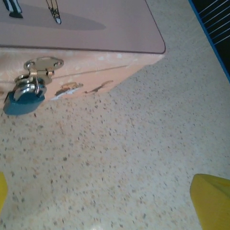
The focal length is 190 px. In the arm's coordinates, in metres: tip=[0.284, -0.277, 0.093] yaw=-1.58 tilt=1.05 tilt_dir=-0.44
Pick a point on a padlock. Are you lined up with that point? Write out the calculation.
Padlock: at (24, 102)
Going straight down, the gripper lands at: (41, 189)
Offset right in the picture ~ -0.033 m
Offset up in the picture ~ 0.054 m
Picture right, in the arm's axes = (cos(yaw), sin(yaw)) = (cos(-1.58), sin(-1.58)) = (-0.009, -1.000)
Picture up, in the arm's axes = (-sin(yaw), cos(yaw)) = (1.000, -0.009)
Move = offset right * picture right + offset up * picture up = -0.033 * (-0.009, -1.000) + 0.054 * (1.000, -0.009) = (0.054, 0.033) m
New position = tip + move = (0.284, -0.277) + (0.054, 0.033) = (0.338, -0.244) m
Distance to move = sqrt(0.054**2 + 0.033**2) = 0.063 m
Lined up (within 0.02 m)? 0.063 >= 0.02, so no
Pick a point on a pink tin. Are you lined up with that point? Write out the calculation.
Pink tin: at (86, 43)
Going straight down, the gripper lands at: (41, 189)
Offset right in the picture ~ -0.016 m (measured in the arm's xy plane; from this camera angle, the point appears right of the landing spot)
Offset up in the picture ~ 0.078 m
Picture right, in the arm's axes = (cos(yaw), sin(yaw)) = (cos(-1.58), sin(-1.58)) = (-0.009, -1.000)
Picture up, in the arm's axes = (-sin(yaw), cos(yaw)) = (1.000, -0.009)
Move = offset right * picture right + offset up * picture up = -0.016 * (-0.009, -1.000) + 0.078 * (1.000, -0.009) = (0.078, 0.015) m
New position = tip + move = (0.284, -0.277) + (0.078, 0.015) = (0.362, -0.262) m
Distance to move = sqrt(0.078**2 + 0.015**2) = 0.079 m
Lined up (within 0.02 m)? 0.079 >= 0.02, so no
